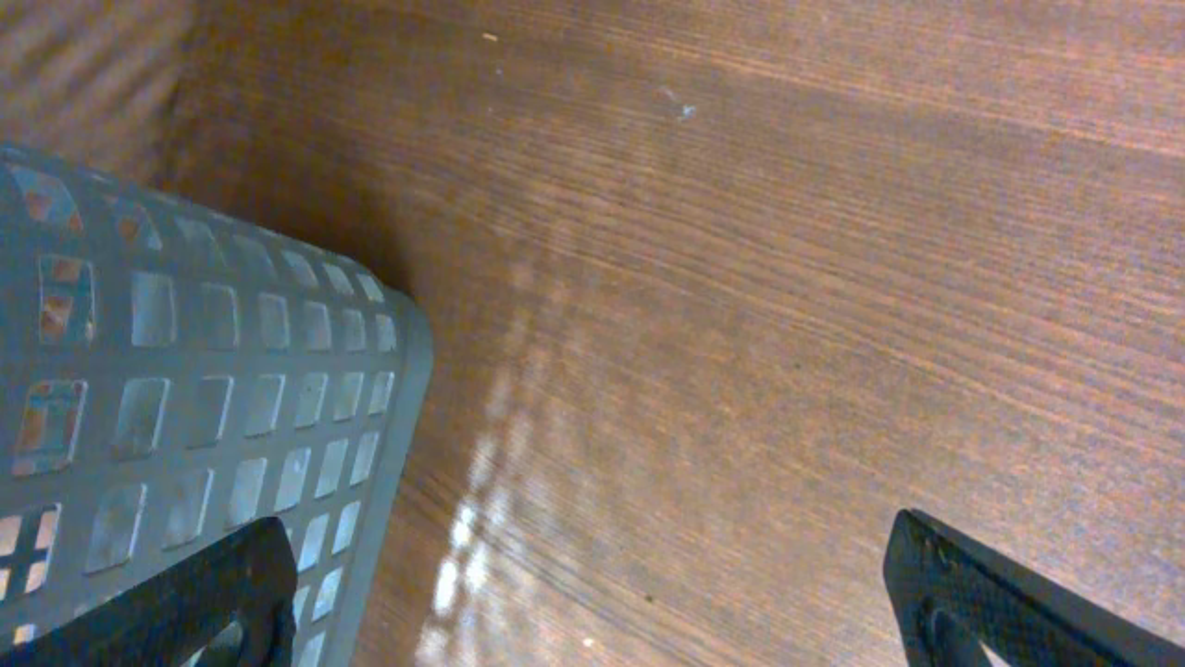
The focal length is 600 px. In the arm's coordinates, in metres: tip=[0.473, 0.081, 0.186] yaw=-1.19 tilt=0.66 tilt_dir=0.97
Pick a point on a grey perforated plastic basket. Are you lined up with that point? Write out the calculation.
Grey perforated plastic basket: at (215, 362)
Where the gripper would land, going straight down: (761, 442)
Offset right in the picture ≈ -0.157 m
Offset up in the picture ≈ 0.031 m
Picture right, in the arm's axes = (cos(yaw), sin(yaw)) = (cos(-1.19), sin(-1.19)) = (0.372, -0.928)
Picture up, in the arm's axes = (-sin(yaw), cos(yaw)) = (0.928, 0.372)
Move = offset right × picture right + offset up × picture up = -0.157 × (0.372, -0.928) + 0.031 × (0.928, 0.372) = (-0.030, 0.157) m
New position = tip + move = (0.473, 0.081) + (-0.030, 0.157) = (0.443, 0.238) m
Length of the move = √((-0.030)² + 0.157²) = 0.160 m
Lined up (within 0.02 m)? 0.160 ≥ 0.02, so no
